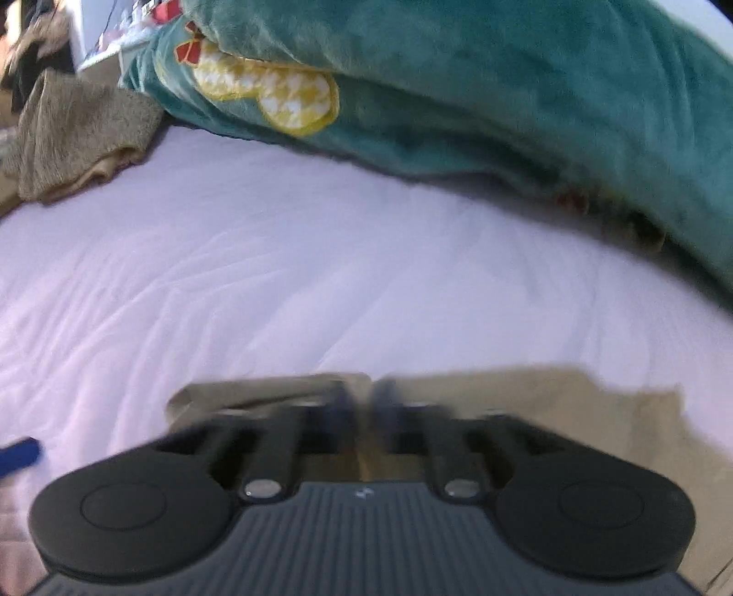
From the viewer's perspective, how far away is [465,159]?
26.0cm

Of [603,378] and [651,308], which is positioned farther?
[651,308]

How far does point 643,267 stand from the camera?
0.259 metres

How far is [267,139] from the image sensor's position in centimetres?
33.9

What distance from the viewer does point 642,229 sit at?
271 mm

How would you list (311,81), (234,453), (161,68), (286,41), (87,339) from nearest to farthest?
(234,453), (87,339), (286,41), (311,81), (161,68)

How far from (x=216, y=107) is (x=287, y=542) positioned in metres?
0.443

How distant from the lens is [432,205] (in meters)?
0.279

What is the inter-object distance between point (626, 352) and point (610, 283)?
75mm

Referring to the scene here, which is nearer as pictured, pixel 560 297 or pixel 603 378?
pixel 603 378

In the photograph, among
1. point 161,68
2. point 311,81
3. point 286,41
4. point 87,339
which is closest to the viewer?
point 87,339

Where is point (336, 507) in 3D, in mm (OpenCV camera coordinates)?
(-5, 35, 50)

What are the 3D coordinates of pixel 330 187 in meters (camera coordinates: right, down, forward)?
(-0.030, -0.102, 0.285)

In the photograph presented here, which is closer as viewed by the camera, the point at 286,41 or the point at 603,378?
the point at 603,378

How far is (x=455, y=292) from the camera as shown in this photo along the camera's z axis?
0.216 meters

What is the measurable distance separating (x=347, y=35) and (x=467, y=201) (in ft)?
0.585

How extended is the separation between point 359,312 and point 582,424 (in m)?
0.140

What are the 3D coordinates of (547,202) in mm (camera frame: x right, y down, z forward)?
(189, -104, 301)

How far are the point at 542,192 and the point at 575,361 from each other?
0.586 feet

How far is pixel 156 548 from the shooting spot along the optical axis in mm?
33

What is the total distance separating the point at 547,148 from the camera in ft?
0.685

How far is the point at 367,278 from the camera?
0.219 meters

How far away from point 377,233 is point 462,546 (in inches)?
8.98
